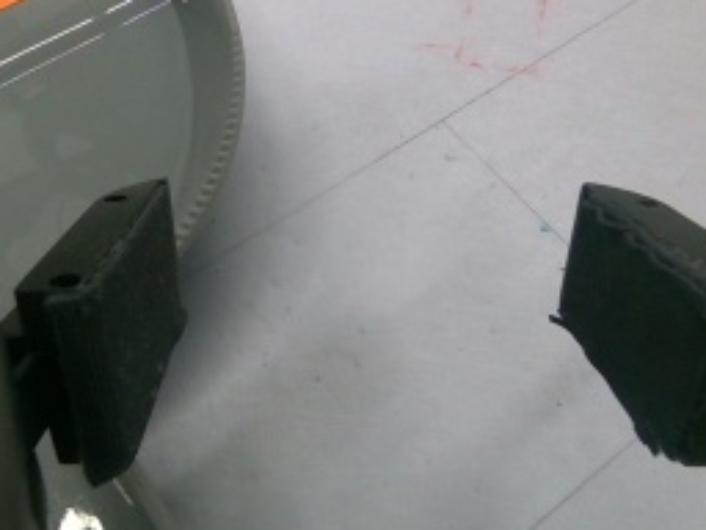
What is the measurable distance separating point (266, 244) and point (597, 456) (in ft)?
0.308

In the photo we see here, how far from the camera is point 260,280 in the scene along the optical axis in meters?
0.153

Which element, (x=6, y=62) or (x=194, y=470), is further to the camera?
(x=6, y=62)

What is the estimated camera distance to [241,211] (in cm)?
16.2

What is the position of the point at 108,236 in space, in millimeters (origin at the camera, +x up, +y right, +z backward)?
(4, -35, -85)

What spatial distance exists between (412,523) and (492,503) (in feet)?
0.058

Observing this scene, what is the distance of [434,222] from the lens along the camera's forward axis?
0.522 ft

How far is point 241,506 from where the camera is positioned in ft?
0.423

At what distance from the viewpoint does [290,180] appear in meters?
0.166

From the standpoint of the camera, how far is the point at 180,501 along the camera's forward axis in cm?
13.0

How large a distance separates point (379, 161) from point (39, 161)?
0.096 m

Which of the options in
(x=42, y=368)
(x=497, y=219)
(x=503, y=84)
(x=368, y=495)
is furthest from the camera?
(x=503, y=84)

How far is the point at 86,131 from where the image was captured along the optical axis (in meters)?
0.172

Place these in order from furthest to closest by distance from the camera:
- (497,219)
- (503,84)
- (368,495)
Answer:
1. (503,84)
2. (497,219)
3. (368,495)

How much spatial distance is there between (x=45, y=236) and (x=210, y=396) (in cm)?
6.5

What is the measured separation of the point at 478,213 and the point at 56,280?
11.1cm

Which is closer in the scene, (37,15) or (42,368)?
(42,368)

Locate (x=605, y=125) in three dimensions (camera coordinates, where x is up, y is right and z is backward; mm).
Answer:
(39, 71, -171)

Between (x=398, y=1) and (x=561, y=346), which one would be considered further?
(x=398, y=1)

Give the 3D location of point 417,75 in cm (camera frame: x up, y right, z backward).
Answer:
(5.7, 1.9, -18.1)

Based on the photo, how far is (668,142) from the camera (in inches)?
6.61

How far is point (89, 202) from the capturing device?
16.2cm

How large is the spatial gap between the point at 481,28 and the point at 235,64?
0.280ft
